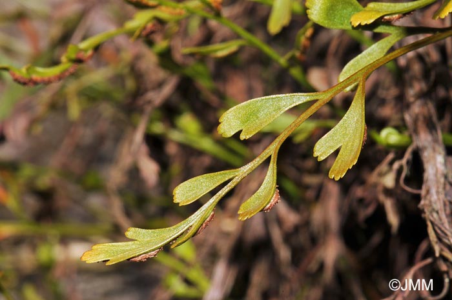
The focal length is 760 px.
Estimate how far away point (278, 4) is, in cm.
8.4
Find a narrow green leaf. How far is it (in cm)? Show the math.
Location: (144, 239)
Opposite edges: (82, 260), (215, 203)
Span in the image = sqrt((215 - 82)**2 + (260 - 203)**2) = 145 px
Actual span ~ 1.2 cm
Depth = focal length * actual span / span in the image = 760 * 1.2 / 145 = 6.3 cm
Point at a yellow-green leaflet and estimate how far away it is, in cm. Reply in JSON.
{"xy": [259, 113], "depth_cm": 6.6}
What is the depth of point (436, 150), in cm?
8.1
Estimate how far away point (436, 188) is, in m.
0.079
